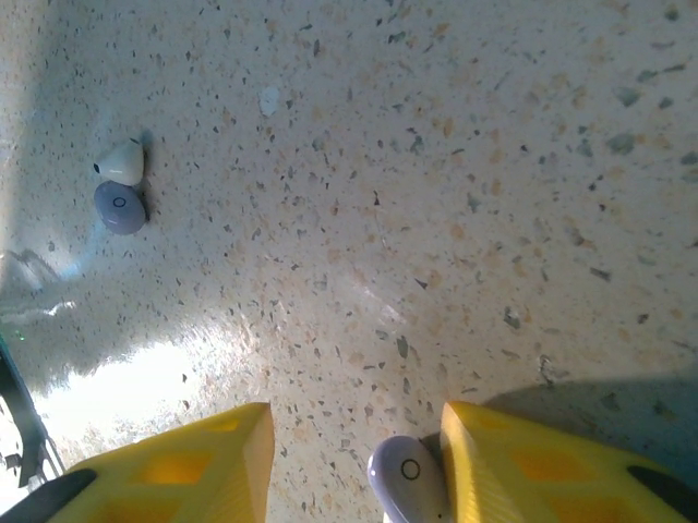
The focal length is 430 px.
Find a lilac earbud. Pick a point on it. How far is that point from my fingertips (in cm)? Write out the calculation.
Where the fingertips would meet: pixel (356, 424), depth ≈ 9.3 cm
Lilac earbud: pixel (409, 479), depth ≈ 8.9 cm
Ahead = object depth - fingertip depth = 8.9 - 9.3 = -0.4 cm
Right of the fingertips ≈ 1.1 cm
Down from the fingertips ≈ 1.0 cm
Straight-line distance = sqrt(ahead^2 + right^2 + down^2) = sqrt((-0.4)^2 + 1.1^2 + 1.0^2) = 1.5 cm
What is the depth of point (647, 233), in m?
0.067
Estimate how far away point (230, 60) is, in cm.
12.0
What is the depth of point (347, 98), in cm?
9.8
